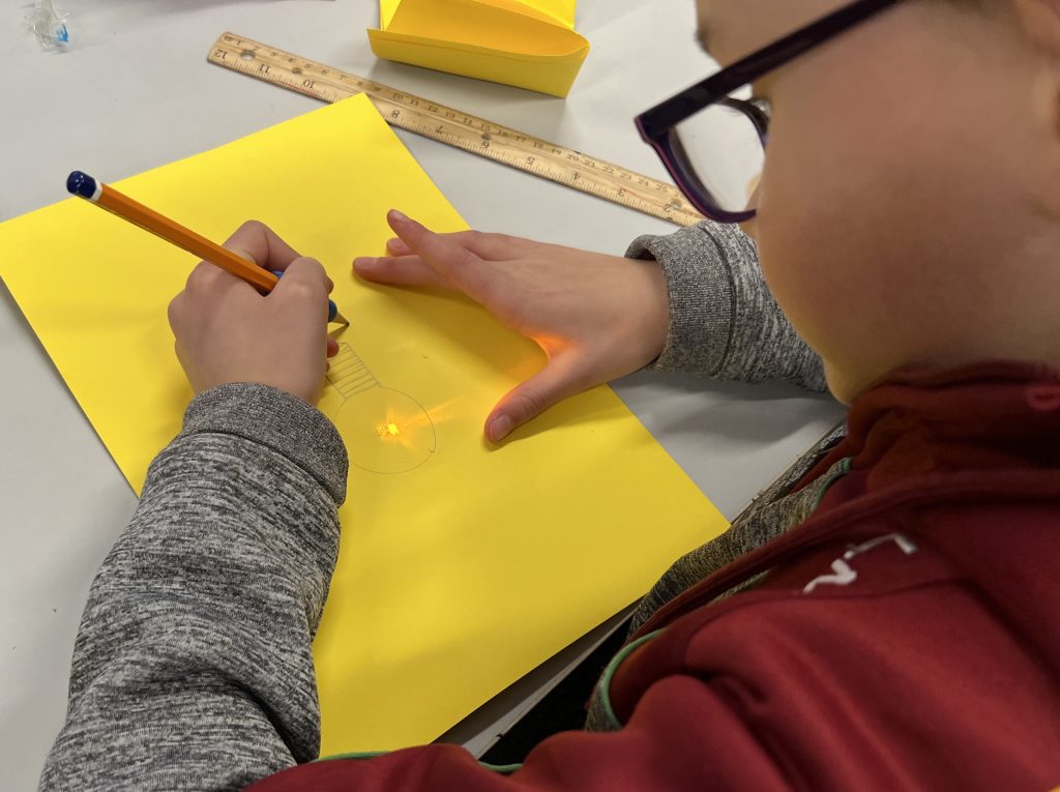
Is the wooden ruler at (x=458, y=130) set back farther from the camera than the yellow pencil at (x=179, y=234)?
yes
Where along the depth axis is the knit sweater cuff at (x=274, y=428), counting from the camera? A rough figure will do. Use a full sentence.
The camera sees the knit sweater cuff at (x=274, y=428) at a depth of 429 millimeters.
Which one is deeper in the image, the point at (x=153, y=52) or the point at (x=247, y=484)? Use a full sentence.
Ranking the point at (x=247, y=484) and the point at (x=153, y=52) by depth, the farther comes out as the point at (x=153, y=52).
